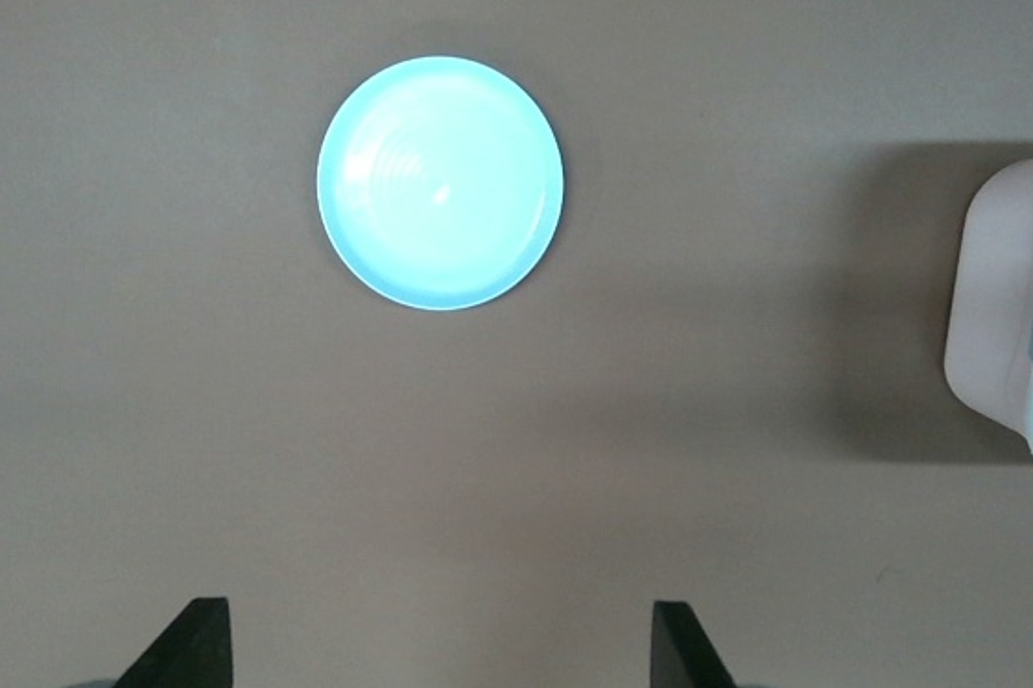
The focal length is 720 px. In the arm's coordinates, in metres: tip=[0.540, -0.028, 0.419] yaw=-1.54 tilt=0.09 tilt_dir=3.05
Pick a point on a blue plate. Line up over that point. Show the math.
Blue plate: at (438, 183)
Going straight down, the gripper lands at: (478, 353)
Error right in the picture ≈ -0.028 m
Error up in the picture ≈ 0.134 m
Picture right, in the arm's axes = (cos(yaw), sin(yaw)) = (cos(-1.54), sin(-1.54)) = (0.031, -1.000)
Picture up, in the arm's axes = (-sin(yaw), cos(yaw)) = (1.000, 0.031)
Move = error right × picture right + error up × picture up = -0.028 × (0.031, -1.000) + 0.134 × (1.000, 0.031) = (0.133, 0.032) m
Goal = tip + move = (0.540, -0.028) + (0.133, 0.032) = (0.673, 0.004) m
Distance to move = √(0.133² + 0.032²) = 0.137 m
Lined up already (within 0.02 m)? 0.137 ≥ 0.02, so no
